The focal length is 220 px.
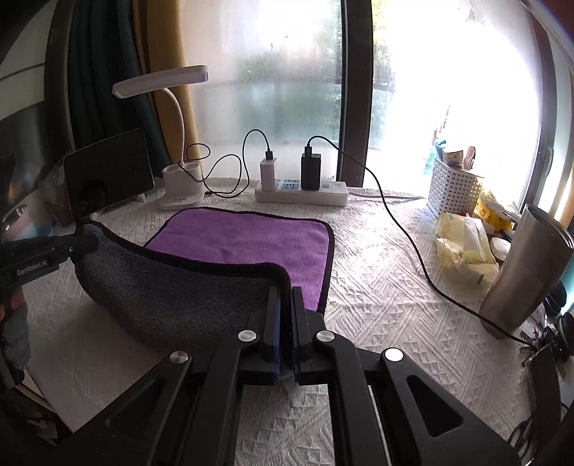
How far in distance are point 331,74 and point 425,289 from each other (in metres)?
0.550

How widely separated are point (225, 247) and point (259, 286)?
0.192 m

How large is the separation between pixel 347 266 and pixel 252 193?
0.283 m

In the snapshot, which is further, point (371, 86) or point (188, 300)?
point (371, 86)

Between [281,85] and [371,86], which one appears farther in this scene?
[281,85]

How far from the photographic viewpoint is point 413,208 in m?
0.424

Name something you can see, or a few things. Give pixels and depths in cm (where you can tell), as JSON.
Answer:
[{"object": "white perforated basket", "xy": [453, 189], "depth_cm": 33.4}, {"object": "white power strip", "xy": [301, 191], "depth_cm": 43.0}, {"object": "brushed steel tumbler", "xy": [527, 272]}, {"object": "white gooseneck desk lamp", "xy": [179, 186], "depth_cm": 44.6}]

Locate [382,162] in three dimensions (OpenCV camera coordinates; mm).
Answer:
(280, -205, 558)

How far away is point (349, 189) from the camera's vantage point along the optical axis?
1.610 ft

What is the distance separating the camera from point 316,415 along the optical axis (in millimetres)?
137

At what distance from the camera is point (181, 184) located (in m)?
0.443

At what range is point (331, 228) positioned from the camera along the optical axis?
354 millimetres

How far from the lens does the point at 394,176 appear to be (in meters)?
0.575

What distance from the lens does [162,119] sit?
437 millimetres

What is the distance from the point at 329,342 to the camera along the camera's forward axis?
73 mm

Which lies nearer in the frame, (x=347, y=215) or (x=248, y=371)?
(x=248, y=371)

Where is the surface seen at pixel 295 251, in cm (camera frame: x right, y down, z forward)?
(1.6, 2.4, 30.9)

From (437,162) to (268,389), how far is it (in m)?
0.494
